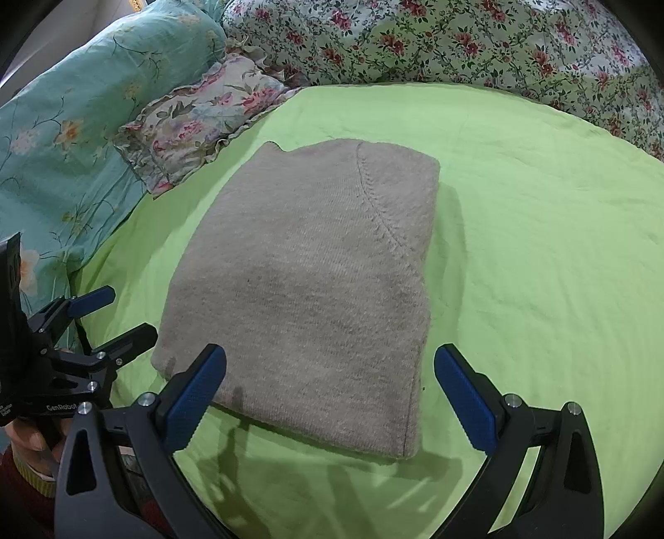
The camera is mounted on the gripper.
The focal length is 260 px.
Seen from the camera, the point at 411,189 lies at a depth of 19.4 centimeters.
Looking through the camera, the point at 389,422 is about 11.7 centimeters away.
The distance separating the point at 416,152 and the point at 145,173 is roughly 58.7 centimeters.
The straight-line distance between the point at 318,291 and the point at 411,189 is 11.3 centimeters.
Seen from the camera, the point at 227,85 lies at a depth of 43.7 centimeters.
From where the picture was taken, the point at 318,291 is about 16.6 centimeters away.
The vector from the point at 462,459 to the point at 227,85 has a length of 71.7 centimeters.
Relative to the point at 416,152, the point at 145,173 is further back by 22.8 centimeters.
